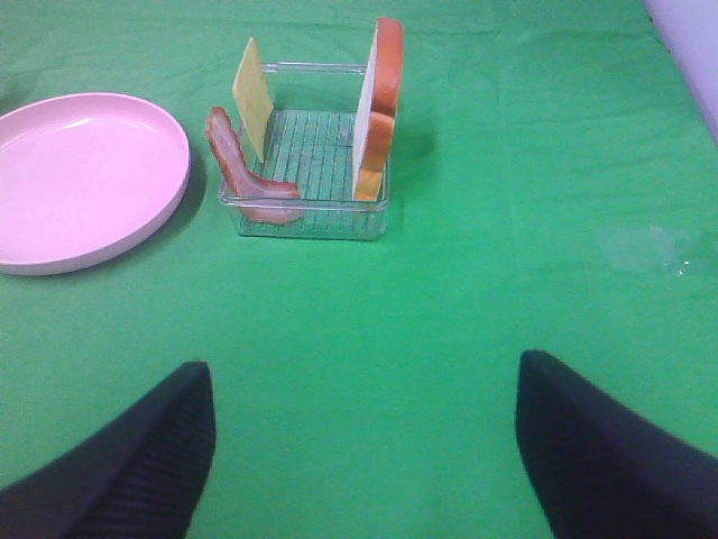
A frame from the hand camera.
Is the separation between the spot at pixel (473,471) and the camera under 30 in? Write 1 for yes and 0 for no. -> 1
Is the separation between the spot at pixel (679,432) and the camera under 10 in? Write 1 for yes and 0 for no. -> 0
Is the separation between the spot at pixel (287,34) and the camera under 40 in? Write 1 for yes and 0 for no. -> 1
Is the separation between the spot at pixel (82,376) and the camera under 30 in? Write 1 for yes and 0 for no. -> 1
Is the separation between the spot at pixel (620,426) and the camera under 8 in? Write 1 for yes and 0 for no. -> 1
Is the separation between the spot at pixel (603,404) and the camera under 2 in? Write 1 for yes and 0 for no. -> 0
